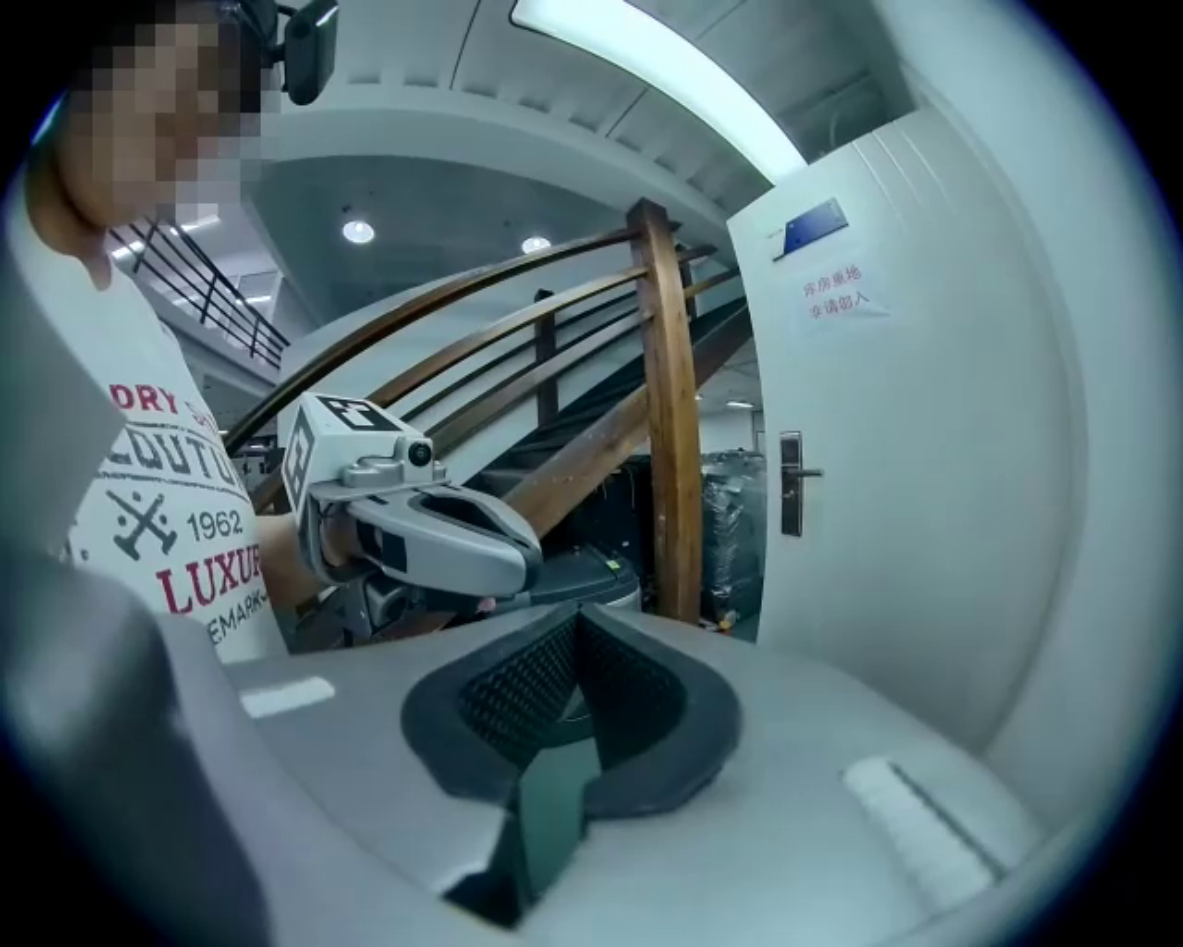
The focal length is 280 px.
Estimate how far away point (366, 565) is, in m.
0.142
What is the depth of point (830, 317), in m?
0.630
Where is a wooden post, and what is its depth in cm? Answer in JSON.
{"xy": [658, 291], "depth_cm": 110.3}
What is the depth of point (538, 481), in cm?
99.1
